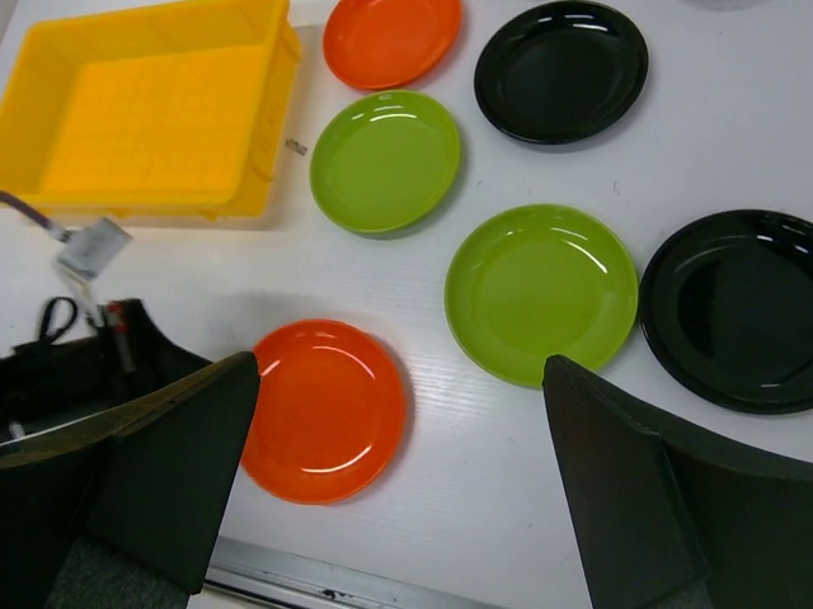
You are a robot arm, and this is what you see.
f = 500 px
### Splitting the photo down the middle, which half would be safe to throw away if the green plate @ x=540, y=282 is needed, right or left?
Left.

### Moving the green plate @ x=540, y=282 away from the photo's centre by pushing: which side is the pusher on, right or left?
Left.

